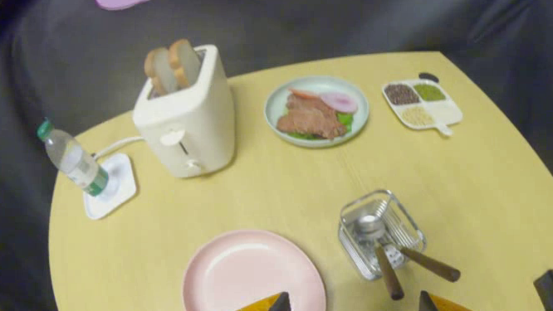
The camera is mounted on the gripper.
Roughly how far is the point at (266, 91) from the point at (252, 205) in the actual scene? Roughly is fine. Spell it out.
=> Thirty-one centimetres
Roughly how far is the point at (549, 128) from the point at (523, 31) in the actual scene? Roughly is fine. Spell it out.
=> Forty-one centimetres
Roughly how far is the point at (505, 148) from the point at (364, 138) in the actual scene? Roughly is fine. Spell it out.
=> Thirty-four centimetres
